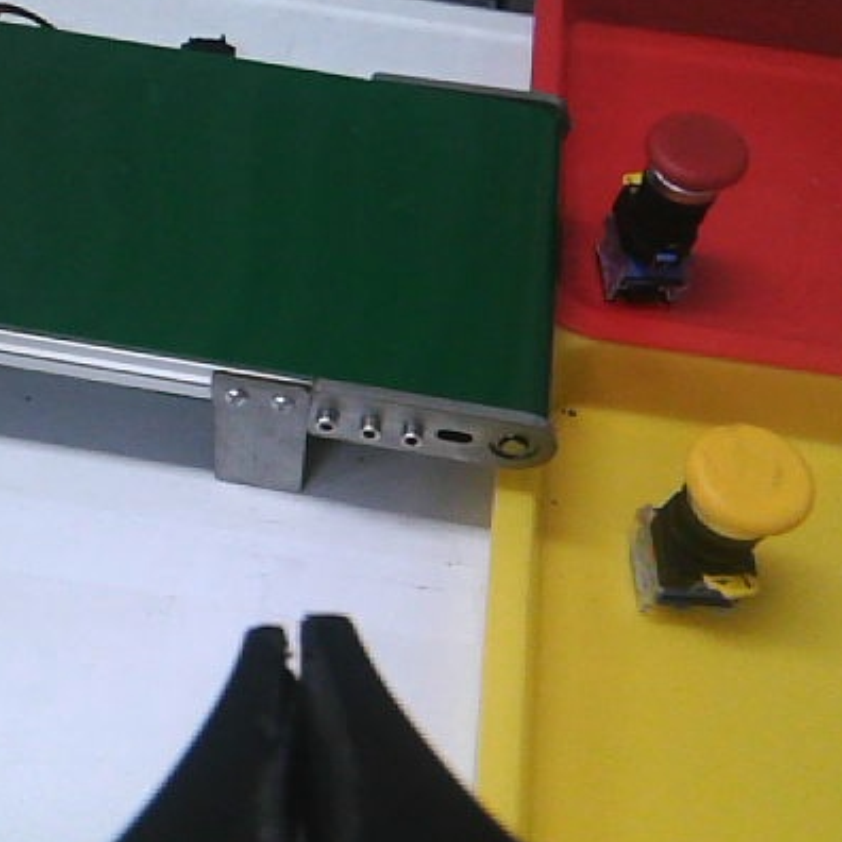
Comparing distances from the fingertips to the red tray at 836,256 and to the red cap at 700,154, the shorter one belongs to the red cap.
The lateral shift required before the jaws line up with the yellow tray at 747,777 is 14.5 cm to the right.
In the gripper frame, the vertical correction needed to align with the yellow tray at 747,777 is 15.9 cm down.
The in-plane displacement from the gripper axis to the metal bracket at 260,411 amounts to 1.4 cm to the left and 5.1 cm down.
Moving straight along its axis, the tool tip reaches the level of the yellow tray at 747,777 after 18.4 cm.
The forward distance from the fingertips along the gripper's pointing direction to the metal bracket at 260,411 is 23.4 cm.
